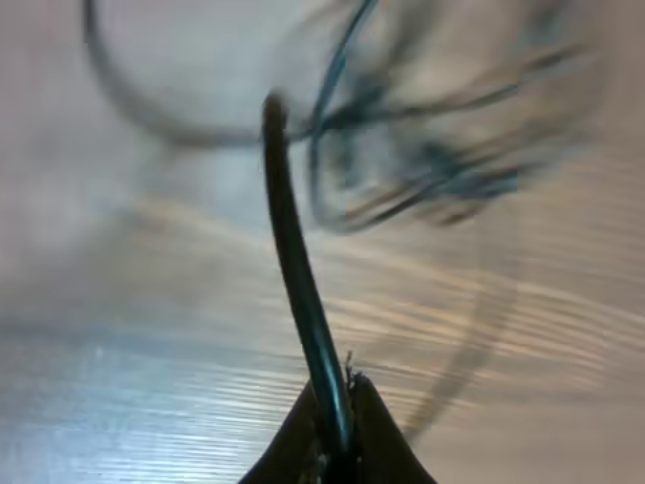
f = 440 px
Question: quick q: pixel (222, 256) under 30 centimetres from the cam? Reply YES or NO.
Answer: YES.

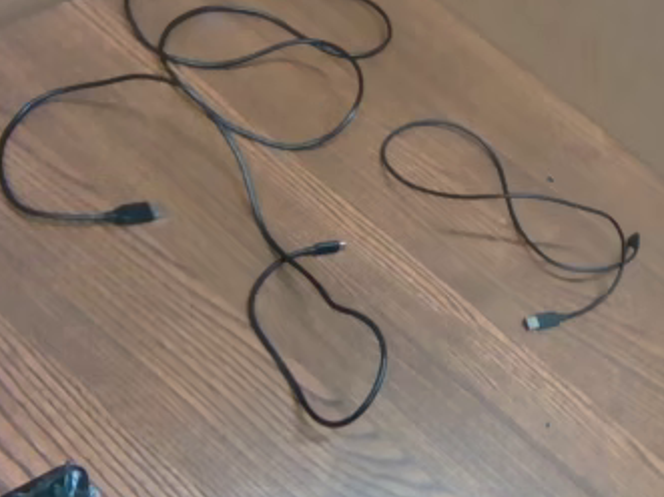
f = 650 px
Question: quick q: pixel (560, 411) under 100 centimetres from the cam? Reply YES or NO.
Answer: YES.

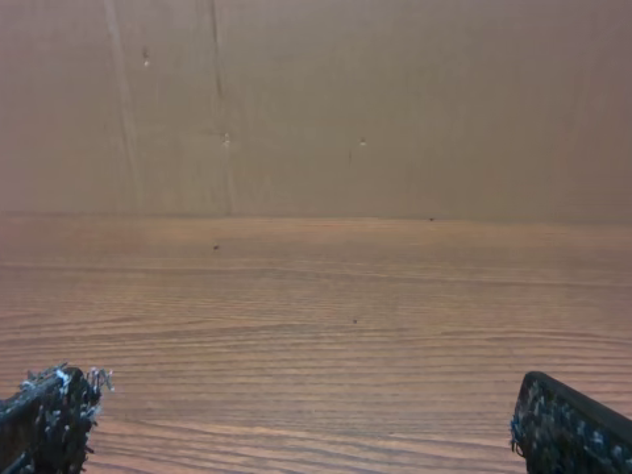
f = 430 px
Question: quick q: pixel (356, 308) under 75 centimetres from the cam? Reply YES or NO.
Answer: YES.

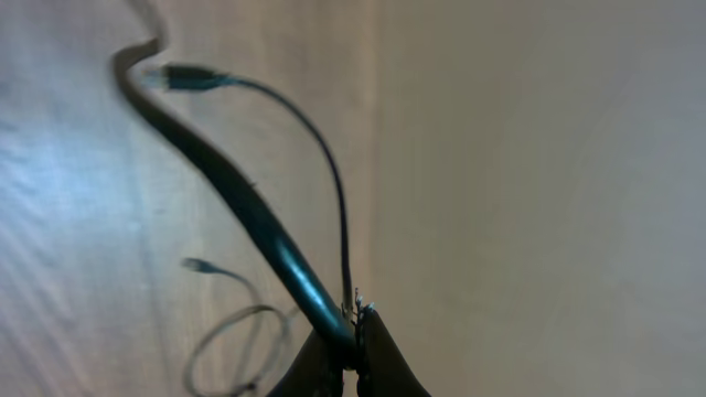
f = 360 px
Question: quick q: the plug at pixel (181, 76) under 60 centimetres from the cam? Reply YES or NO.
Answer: YES.

